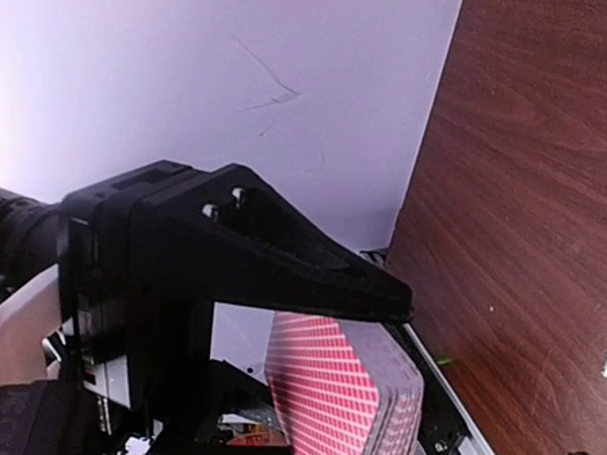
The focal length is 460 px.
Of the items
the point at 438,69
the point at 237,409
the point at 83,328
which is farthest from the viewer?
the point at 438,69

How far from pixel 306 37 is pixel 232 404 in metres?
0.425

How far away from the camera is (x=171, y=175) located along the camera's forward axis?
0.474 ft

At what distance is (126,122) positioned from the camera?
19.65 inches

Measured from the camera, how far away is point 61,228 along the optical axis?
118 mm

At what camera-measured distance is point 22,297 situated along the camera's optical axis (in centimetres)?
11.3

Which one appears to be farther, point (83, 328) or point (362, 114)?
point (362, 114)

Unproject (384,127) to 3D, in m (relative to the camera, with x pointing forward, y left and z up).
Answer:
(0.564, -0.100, 0.126)

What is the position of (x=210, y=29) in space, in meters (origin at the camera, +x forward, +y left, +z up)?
(0.469, 0.106, 0.217)

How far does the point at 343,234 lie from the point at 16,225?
513mm

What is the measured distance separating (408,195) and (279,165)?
162 millimetres

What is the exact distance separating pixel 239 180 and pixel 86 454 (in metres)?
0.096

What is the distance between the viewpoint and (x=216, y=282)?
118 millimetres

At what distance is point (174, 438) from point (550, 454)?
292 millimetres

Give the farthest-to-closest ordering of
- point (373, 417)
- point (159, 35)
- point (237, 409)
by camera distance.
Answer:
point (159, 35)
point (237, 409)
point (373, 417)

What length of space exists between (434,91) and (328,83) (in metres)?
0.136

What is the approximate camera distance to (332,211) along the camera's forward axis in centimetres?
61.4

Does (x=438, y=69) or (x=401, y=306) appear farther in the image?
(x=438, y=69)

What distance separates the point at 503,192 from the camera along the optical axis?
0.376 metres

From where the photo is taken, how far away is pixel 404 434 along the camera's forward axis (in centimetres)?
10.3

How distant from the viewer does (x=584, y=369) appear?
10.69 inches

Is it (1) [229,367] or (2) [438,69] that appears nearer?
(1) [229,367]

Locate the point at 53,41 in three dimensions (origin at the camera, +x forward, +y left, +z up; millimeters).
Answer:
(434, 282, 205)
